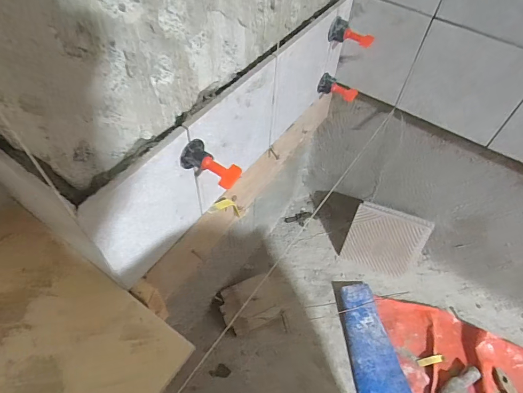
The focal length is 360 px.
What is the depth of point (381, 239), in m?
0.781
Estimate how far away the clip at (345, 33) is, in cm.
49.9
